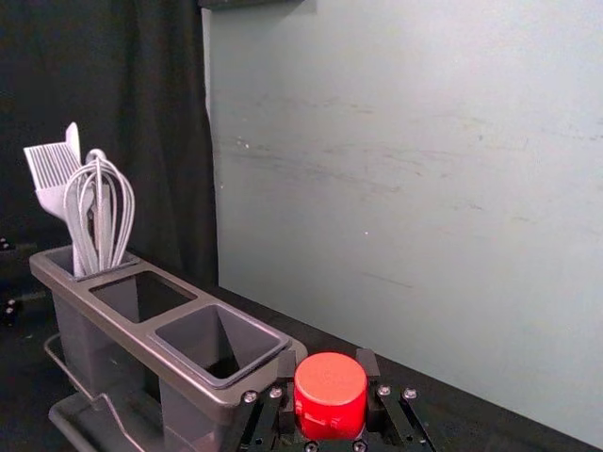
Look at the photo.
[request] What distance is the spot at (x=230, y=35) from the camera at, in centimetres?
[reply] 82.3 cm
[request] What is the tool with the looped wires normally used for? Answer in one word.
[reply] Whisking
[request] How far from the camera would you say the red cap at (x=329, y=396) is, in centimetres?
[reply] 12.4 cm
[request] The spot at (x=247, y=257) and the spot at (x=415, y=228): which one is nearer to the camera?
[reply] The spot at (x=415, y=228)
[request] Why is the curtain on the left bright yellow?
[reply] The curtain on the left is actually black, not yellow.
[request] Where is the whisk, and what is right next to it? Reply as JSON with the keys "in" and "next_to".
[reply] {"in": "a compartment of the utensil holder", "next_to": "a slotted utensil"}
